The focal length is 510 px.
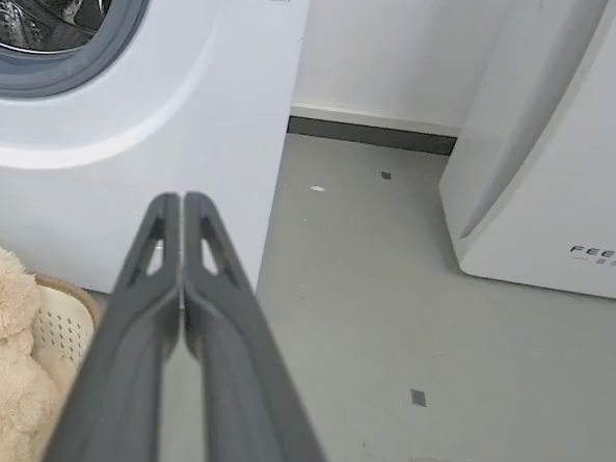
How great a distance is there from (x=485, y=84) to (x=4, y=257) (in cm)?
70.0

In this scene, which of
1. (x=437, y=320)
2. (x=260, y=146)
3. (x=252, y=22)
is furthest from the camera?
(x=437, y=320)

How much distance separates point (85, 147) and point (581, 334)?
709 mm

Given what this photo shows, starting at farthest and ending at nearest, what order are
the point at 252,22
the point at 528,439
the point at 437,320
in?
1. the point at 437,320
2. the point at 528,439
3. the point at 252,22

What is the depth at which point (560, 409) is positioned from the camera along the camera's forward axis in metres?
0.724

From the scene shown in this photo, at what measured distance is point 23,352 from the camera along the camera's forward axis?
503mm

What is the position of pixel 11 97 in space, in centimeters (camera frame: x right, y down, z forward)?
(-30.8, -14.0, 47.5)

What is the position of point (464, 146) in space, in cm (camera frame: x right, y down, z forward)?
(23.6, -13.5, 87.3)

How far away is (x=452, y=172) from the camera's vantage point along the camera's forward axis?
90.7 centimetres

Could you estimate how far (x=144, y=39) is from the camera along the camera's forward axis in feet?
1.418

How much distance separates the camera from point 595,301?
0.875 m

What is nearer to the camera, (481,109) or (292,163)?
(481,109)

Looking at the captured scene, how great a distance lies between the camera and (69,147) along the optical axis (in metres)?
0.510

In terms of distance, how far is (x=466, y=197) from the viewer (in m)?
0.848

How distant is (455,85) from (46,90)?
0.755m

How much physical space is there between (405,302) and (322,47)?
1.563ft

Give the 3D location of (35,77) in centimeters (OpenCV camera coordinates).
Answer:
(-26.9, -15.4, 45.7)

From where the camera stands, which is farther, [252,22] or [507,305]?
[507,305]

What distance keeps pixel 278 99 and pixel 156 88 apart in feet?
0.391

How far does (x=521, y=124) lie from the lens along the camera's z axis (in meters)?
0.708

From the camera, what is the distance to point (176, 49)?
43.9 cm

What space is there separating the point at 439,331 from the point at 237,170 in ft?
1.347
